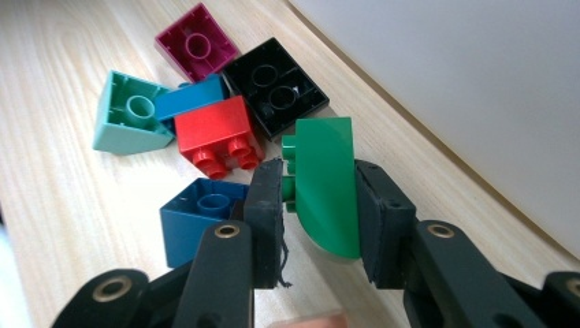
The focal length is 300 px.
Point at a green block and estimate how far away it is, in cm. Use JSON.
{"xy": [129, 133], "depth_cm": 14.4}
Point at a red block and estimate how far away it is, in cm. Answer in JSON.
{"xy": [218, 144], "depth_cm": 12.5}
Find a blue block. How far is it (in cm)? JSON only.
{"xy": [194, 96], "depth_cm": 13.3}
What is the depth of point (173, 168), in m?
0.156
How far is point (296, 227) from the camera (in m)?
0.131
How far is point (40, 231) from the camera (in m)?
0.153
